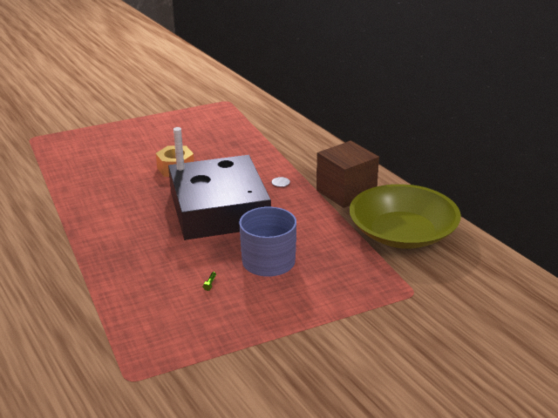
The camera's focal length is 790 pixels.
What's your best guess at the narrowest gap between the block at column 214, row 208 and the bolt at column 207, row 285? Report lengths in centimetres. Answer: 6.8
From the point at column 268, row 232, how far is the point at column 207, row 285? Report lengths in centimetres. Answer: 9.2
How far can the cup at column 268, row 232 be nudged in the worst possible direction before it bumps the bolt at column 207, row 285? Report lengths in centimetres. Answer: 3.0
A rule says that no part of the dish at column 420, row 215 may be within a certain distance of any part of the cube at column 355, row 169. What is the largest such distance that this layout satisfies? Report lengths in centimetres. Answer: 1.3
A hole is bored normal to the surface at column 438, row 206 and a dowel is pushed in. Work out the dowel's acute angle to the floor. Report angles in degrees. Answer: 42
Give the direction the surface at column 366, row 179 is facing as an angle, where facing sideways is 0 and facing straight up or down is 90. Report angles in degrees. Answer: 0
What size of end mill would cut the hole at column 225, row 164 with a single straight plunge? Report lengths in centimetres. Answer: 1.8
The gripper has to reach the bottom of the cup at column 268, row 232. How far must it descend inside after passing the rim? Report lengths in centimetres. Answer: 3.7
